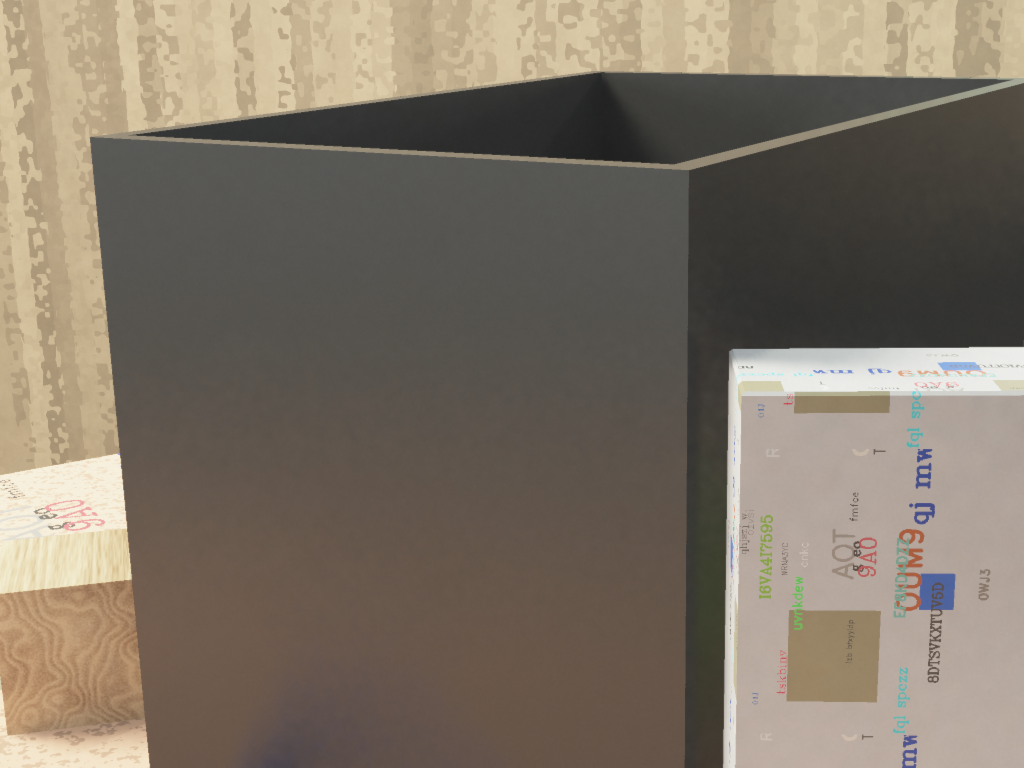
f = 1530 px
[request] In this picture, how far from the camera is the point at [260, 358] (mm)? Leave out the unit.
[reply] 439
[request] How far back from the lens is the block at pixel [68, 632] (mm)? Leave out the unit.
[reply] 552
[request] Give me the range from the camera to the point at [28, 430]. Give it in mm. Leave out the unit.
[reply] 3357
[request] Depth estimate for the point at [410, 131], please. Give it in mm. Leave out the unit.
[reply] 575
[request] From this vantage point, how far off is the point at [644, 418] (mm)? Leave out the unit.
[reply] 372
[request] Out of the point at [833, 422] and the point at [401, 672], which one is the farther away?
[reply] point at [401, 672]
[request] Give the depth of the point at [287, 8] relative to the camera. Give it in mm. Leave out the unit.
[reply] 2999
